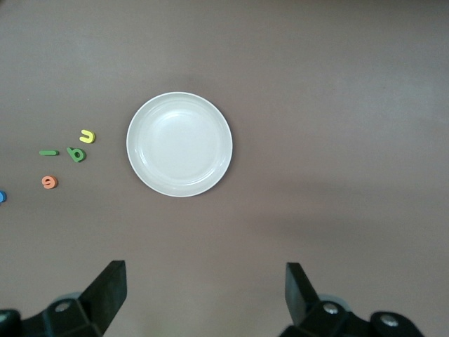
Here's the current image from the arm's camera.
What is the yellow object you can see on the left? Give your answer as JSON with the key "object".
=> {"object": "small yellow curved piece, shaped like a letter U or J"}
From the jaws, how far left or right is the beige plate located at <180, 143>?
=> 75mm to the left
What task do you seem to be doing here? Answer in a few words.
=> Perhaps moving small colourful pieces
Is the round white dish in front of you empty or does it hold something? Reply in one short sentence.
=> The round white dish is empty.
